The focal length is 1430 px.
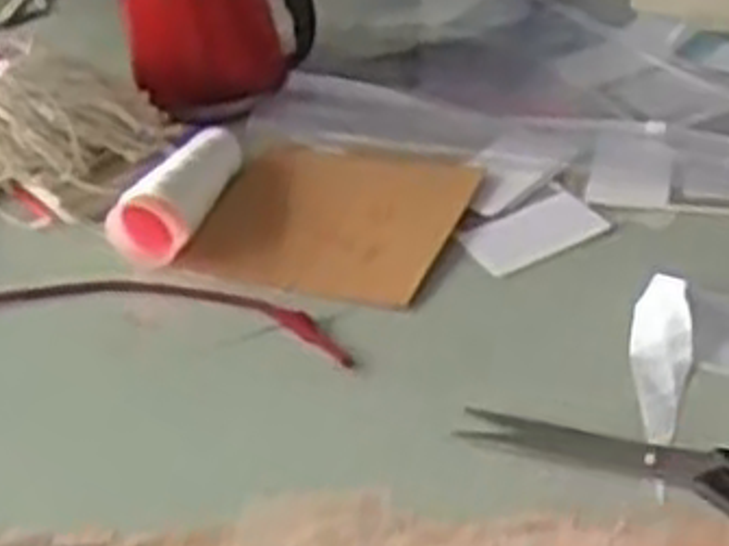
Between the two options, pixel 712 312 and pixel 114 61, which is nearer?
pixel 712 312

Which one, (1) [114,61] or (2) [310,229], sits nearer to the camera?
(2) [310,229]

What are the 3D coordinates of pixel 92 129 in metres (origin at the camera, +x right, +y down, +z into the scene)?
(-0.154, -0.083, 0.865)

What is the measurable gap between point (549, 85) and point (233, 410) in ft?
1.07

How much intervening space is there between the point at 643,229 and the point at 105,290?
0.30m

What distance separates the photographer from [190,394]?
753mm

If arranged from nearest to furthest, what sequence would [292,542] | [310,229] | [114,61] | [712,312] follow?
[292,542], [712,312], [310,229], [114,61]

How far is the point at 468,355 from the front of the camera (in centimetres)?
72.3

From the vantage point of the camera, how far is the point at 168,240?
0.81 m

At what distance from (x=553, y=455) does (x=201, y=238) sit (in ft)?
0.82

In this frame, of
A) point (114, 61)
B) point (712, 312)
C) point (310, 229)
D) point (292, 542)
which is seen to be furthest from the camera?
point (114, 61)

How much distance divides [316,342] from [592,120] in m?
0.25

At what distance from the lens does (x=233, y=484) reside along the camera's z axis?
0.74 m

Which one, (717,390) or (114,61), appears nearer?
(717,390)

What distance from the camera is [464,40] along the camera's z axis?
958mm

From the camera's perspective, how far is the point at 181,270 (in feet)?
2.65

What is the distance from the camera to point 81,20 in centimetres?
106.3

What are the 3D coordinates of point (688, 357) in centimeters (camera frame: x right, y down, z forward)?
(16.3, 4.3, 71.1)

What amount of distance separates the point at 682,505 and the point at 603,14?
0.43 m

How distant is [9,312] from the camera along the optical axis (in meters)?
0.78

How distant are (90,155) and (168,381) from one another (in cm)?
17.7

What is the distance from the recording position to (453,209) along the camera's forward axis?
83.0 cm

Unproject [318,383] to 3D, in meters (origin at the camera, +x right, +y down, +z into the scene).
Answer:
(-0.022, 0.057, 0.741)
